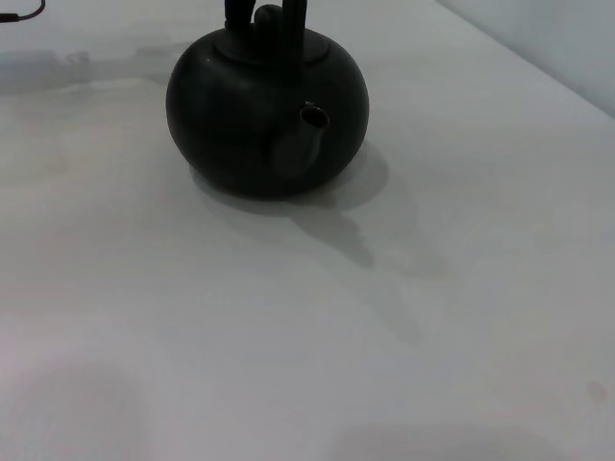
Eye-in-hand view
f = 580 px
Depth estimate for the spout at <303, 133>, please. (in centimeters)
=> The range from the camera to the spout at <303, 133> is 28.7 centimeters.
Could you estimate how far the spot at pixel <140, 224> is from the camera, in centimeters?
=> The spot at pixel <140, 224> appears at a camera distance of 34.1 centimeters.
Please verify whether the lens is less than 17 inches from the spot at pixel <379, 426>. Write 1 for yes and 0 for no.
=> 1
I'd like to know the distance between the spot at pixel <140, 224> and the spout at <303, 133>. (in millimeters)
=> The distance from the spot at pixel <140, 224> to the spout at <303, 133> is 118 millimeters.
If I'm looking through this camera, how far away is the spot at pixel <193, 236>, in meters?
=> The depth of the spot at pixel <193, 236> is 0.334 meters.
